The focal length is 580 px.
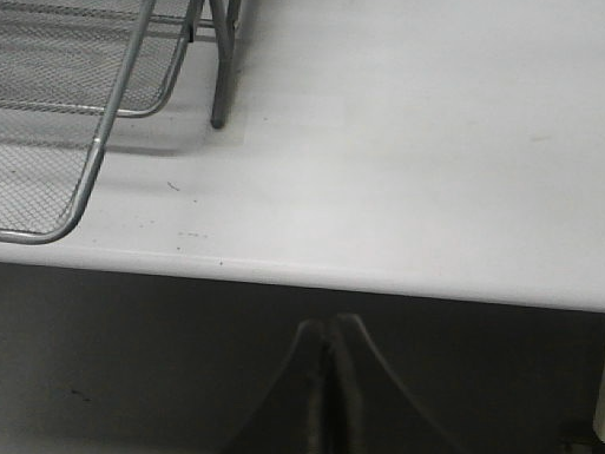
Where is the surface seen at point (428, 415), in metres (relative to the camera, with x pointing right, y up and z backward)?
(0.017, -0.026, -0.080)

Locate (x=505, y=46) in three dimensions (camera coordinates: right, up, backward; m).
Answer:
(0.168, 0.149, -0.471)

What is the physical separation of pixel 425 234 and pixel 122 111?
0.737ft

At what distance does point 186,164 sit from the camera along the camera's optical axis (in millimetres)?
432

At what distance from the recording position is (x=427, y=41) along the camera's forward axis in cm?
47.7

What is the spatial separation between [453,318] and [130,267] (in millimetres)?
708

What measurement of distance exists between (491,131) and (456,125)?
2.6cm

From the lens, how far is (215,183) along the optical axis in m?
0.42

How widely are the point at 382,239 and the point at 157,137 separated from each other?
188 mm

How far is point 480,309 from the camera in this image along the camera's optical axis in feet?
3.28

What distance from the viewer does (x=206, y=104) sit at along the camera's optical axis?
0.46m

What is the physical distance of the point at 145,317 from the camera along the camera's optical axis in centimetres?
104.5

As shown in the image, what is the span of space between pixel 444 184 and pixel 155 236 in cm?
20.8

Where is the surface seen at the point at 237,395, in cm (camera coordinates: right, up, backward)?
(-12.0, -31.3, -110.2)

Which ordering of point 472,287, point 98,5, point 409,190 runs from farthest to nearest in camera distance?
point 98,5
point 409,190
point 472,287

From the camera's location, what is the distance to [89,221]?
0.41m

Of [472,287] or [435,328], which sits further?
[435,328]

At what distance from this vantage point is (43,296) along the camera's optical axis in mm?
1111

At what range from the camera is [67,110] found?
0.41 meters

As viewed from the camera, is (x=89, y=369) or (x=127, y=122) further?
(x=89, y=369)

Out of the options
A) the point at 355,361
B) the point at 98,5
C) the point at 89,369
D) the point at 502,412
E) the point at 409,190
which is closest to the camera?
the point at 355,361

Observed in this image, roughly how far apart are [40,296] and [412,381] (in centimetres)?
69.9

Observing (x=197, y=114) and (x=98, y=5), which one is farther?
(x=98, y=5)
